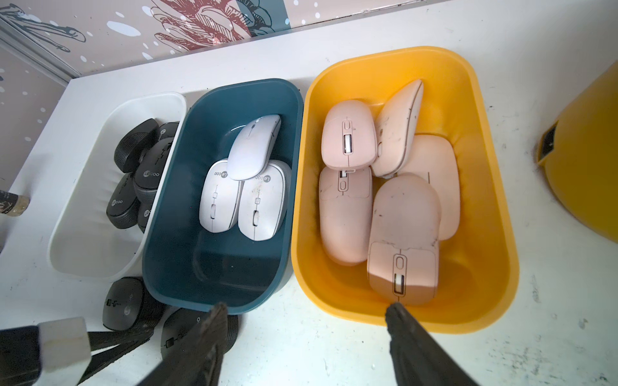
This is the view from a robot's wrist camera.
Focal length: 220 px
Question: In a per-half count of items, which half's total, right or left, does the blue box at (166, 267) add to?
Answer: left

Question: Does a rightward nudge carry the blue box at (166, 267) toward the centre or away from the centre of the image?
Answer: toward the centre

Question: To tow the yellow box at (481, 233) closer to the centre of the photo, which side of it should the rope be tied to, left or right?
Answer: left

